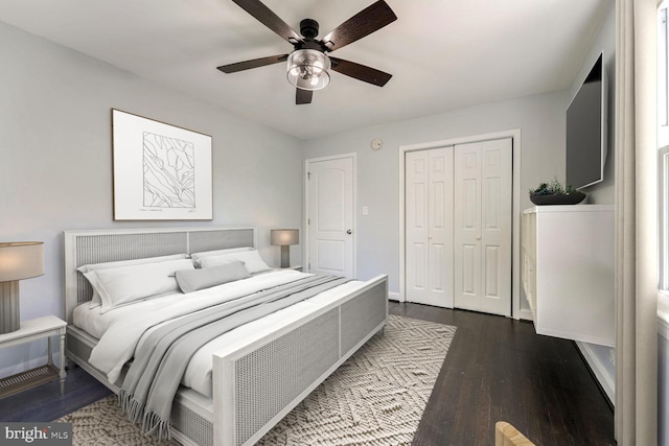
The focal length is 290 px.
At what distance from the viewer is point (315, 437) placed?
159 cm

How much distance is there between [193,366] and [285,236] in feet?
8.81

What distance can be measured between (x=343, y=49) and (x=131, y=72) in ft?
6.59

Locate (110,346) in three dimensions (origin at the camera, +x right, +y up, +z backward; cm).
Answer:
(-134, -74, -175)

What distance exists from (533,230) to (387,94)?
201cm

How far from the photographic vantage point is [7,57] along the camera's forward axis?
2082mm

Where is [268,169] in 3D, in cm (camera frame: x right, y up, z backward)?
(-97, 78, -427)

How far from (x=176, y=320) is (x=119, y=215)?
1.50 metres

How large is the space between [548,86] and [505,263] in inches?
76.3

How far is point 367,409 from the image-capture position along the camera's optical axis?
1815 millimetres

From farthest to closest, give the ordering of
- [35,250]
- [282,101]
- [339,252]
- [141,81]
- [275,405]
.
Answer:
[339,252], [282,101], [141,81], [35,250], [275,405]

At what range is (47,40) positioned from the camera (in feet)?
7.37

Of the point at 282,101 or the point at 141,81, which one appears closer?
the point at 141,81

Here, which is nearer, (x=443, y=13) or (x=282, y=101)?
(x=443, y=13)

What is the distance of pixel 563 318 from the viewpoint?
1.78 meters

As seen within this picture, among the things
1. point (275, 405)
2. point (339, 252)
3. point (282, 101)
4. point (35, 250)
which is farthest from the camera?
point (339, 252)

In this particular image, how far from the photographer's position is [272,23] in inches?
64.3

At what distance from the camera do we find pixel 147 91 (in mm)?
2873

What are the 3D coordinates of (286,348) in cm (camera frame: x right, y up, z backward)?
(-26, -68, -160)

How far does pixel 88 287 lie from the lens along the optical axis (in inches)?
95.5

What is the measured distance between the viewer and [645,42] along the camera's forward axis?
122cm

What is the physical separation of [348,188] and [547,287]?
305 cm

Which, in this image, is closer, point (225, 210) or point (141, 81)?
point (141, 81)
